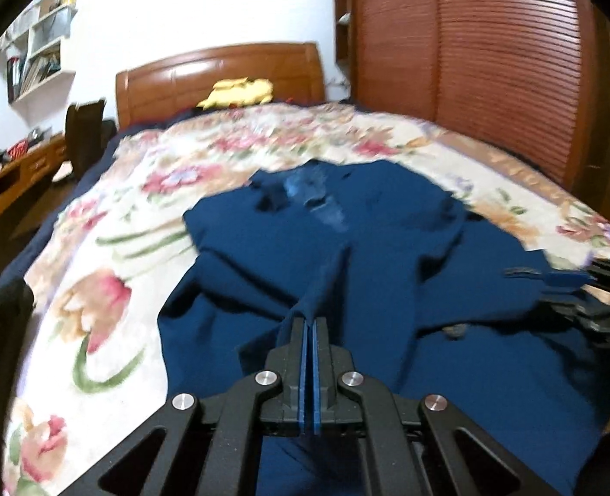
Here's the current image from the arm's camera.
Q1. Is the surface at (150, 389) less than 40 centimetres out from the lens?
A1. yes

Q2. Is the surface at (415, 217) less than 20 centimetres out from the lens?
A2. no

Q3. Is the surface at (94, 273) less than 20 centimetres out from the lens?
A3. no

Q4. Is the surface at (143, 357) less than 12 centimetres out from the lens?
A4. no

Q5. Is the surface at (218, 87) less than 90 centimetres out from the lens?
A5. no

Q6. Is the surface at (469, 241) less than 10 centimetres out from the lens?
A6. no

